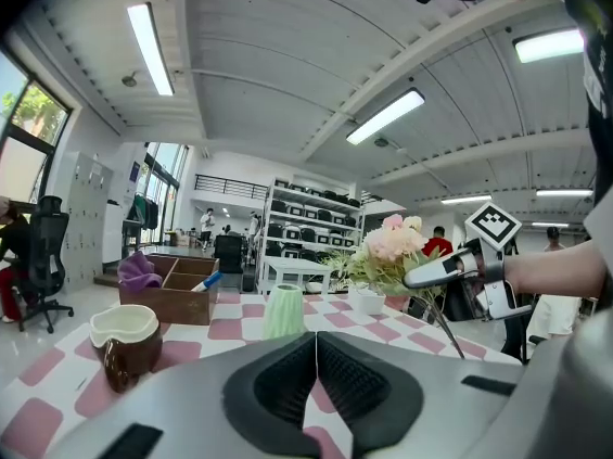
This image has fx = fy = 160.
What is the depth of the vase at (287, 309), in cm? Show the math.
Real size ≈ 4.7 cm
Opposite edges: (264, 312), (302, 308)
Apparent size = sqrt((302 - 264)^2 + (312 - 308)^2) = 38 px
Depth = focal length * real size / apparent size = 160 * 4.7 / 38 = 19.8 cm
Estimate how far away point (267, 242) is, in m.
2.76
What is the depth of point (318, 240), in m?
3.09
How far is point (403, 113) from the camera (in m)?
1.31
